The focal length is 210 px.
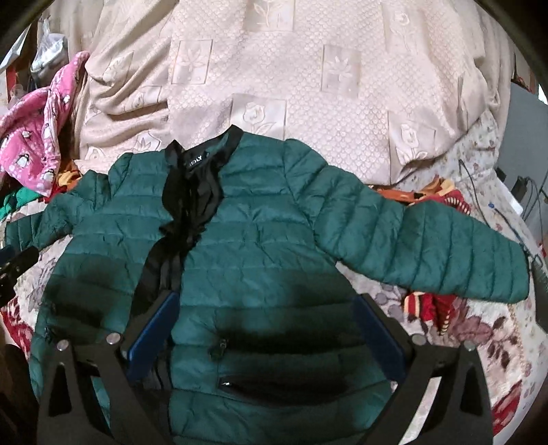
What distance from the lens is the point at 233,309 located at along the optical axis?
7.93 inches

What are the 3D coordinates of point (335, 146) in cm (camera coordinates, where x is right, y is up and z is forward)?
(13.9, 17.3, 37.5)

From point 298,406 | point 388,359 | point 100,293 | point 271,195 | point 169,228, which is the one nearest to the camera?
point 388,359

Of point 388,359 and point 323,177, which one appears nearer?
point 388,359

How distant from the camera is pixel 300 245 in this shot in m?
0.26

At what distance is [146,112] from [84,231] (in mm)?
369

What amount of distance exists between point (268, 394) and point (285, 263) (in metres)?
0.14

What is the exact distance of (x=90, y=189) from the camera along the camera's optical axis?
1.029 feet

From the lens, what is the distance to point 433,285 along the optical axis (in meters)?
0.21

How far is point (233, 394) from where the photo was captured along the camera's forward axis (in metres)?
0.14

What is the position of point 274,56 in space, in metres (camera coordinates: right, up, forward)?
(0.019, 0.379, 0.330)

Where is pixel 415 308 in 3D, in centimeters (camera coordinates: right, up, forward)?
(20.3, -10.2, 21.8)

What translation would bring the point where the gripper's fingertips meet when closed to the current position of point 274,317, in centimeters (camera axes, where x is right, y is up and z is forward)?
(0.8, -4.5, 6.5)

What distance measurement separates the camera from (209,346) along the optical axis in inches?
6.83

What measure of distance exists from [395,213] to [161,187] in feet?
1.36

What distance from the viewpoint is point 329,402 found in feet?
0.43

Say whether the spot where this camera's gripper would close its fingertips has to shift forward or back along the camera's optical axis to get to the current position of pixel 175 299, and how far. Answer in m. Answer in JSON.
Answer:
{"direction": "back", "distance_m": 0.026}

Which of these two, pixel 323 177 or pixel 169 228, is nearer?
pixel 169 228

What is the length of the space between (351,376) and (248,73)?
529 millimetres

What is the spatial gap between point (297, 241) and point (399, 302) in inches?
6.89

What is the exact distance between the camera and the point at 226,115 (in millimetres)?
372

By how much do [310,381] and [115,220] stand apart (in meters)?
0.36

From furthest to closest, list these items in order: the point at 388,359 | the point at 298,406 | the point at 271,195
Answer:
the point at 271,195, the point at 298,406, the point at 388,359

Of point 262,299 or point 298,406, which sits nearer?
point 298,406

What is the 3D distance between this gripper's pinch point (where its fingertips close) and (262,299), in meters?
0.08

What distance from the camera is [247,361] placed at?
0.17 meters

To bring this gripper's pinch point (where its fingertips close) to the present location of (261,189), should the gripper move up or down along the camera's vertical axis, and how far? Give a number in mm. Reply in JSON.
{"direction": "up", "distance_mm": 107}
